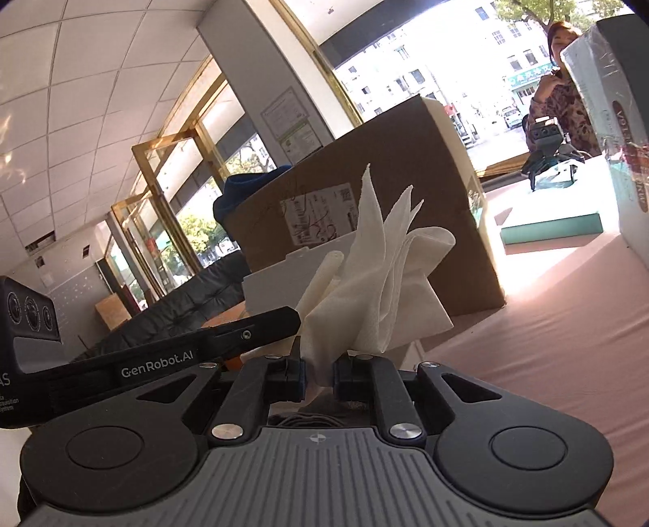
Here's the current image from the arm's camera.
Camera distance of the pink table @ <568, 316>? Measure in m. 0.249 metres
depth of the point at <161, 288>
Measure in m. 3.796 metres
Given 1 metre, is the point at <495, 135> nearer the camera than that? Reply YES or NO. NO
